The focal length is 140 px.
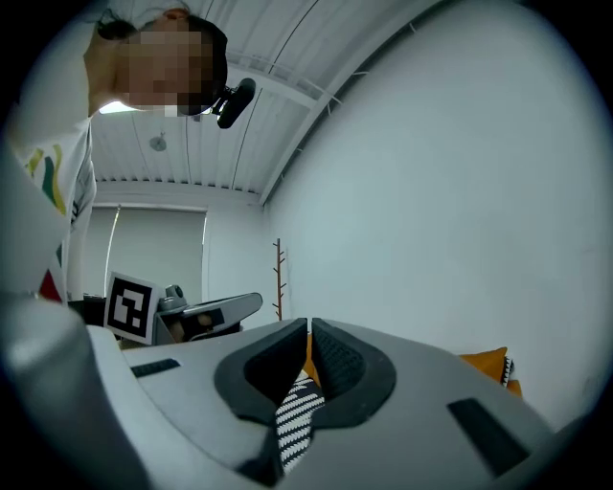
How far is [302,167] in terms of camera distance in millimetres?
1488

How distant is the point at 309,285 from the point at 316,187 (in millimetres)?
909

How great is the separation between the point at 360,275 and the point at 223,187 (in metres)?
2.387

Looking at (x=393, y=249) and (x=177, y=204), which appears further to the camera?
(x=177, y=204)

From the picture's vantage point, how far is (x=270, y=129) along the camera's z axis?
4.405 ft

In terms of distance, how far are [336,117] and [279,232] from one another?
1465 mm

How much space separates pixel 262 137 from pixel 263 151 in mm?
213

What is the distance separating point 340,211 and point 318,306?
0.809 metres

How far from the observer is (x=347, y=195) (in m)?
0.973

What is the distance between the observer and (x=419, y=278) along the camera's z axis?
57.1 centimetres

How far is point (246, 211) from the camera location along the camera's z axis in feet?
7.304

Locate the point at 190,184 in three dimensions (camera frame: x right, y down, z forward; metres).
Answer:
(-1.877, -0.963, 1.808)

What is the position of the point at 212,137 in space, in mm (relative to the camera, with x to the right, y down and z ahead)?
(-1105, -1233, 1241)

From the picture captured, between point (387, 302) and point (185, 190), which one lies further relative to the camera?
point (185, 190)

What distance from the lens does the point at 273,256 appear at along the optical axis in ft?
6.772

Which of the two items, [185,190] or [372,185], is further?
[185,190]

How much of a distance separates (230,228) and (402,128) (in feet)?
7.522

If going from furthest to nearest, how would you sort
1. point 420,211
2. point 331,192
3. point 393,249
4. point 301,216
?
point 301,216
point 331,192
point 393,249
point 420,211

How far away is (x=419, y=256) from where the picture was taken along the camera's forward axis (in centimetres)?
57.9

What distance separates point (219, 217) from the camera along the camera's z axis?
2010 mm

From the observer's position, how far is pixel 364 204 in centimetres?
85.6

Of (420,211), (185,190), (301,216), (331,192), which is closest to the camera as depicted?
(420,211)

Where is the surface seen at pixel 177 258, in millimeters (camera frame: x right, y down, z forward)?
(-1904, 201, 1671)
